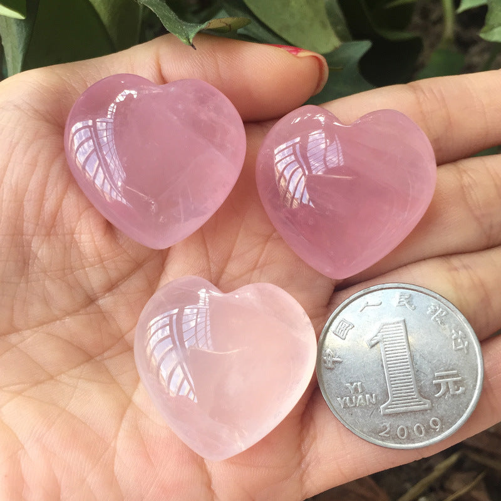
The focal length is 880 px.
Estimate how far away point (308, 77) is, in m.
0.135
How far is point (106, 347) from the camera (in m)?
0.133
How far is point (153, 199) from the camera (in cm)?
12.8
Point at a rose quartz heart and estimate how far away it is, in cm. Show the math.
Position in the image: (224, 361)
Endpoints: (136, 334), (305, 387)
Size in pixels = √((305 - 136)² + (387 - 334)²) = 177 px
Real size ≈ 2.5 cm
Distance = focal length · real size / size in pixels = 880 · 2.5 / 177 = 12.4 cm
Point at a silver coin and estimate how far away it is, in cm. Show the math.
Position in the image: (400, 366)
Endpoints: (335, 311), (465, 420)
Size in pixels = √((465 - 335)² + (420 - 311)²) = 170 px
Real size ≈ 2.6 cm
Distance = focal length · real size / size in pixels = 880 · 2.6 / 170 = 13.5 cm
